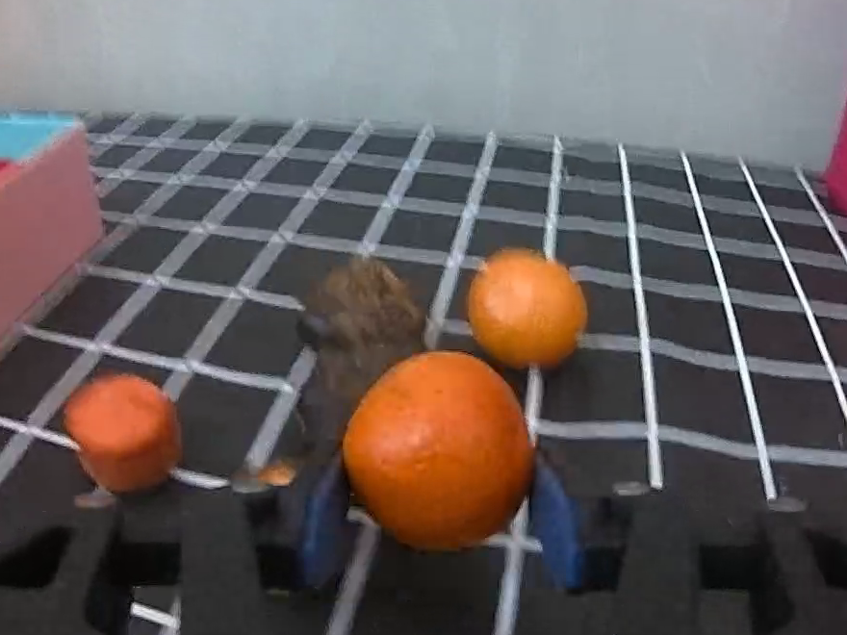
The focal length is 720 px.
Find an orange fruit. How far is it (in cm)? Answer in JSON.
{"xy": [525, 299], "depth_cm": 23.4}
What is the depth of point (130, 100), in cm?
49.9
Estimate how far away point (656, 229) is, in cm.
34.2
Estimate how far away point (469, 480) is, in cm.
11.2
